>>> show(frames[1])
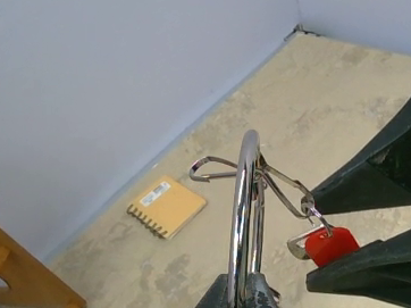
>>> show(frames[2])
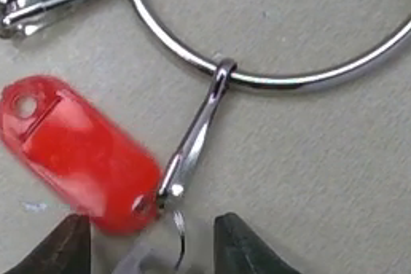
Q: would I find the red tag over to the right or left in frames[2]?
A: Left
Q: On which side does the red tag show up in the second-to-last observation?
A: Right
